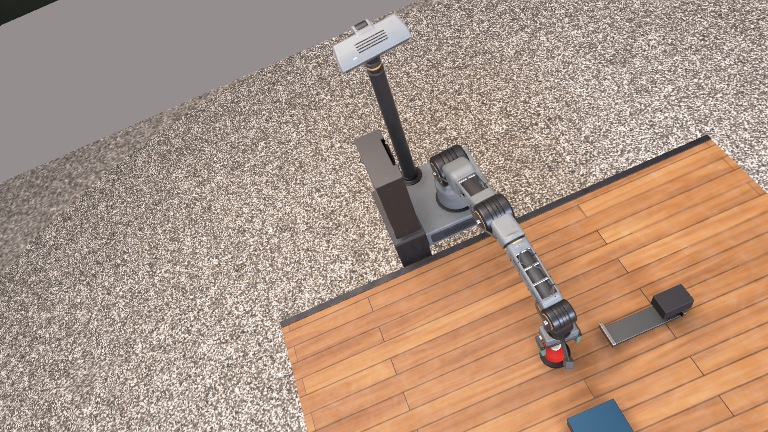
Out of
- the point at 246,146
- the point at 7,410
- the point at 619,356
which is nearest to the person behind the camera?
the point at 619,356

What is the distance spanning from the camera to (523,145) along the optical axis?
325.4 cm

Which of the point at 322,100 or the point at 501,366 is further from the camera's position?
the point at 322,100

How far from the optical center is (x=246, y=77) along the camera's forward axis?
4254 mm

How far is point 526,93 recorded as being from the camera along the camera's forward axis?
3.474 meters

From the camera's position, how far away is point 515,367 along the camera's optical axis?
5.572ft

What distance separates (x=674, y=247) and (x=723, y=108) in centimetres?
172.0

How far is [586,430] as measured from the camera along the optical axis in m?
1.510

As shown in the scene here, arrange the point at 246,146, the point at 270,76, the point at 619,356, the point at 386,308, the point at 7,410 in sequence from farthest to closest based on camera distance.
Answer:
the point at 270,76, the point at 246,146, the point at 7,410, the point at 386,308, the point at 619,356

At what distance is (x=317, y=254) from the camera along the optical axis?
3176mm

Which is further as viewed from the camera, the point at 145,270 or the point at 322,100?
the point at 322,100

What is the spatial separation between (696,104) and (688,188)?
1.515 meters

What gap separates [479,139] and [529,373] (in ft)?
6.315

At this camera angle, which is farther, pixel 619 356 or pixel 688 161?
pixel 688 161

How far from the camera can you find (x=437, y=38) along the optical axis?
13.025ft

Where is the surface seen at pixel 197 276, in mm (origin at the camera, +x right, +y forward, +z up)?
(-1094, 3296, -355)

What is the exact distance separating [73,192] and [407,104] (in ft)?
8.025

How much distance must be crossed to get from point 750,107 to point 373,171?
2439mm

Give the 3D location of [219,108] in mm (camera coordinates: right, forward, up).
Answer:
(-1207, 4123, 789)

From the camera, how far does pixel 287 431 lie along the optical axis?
264.6cm

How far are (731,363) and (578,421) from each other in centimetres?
46.3

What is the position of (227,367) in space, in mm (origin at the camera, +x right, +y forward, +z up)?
(-811, 2912, -785)

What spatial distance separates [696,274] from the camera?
5.654 feet
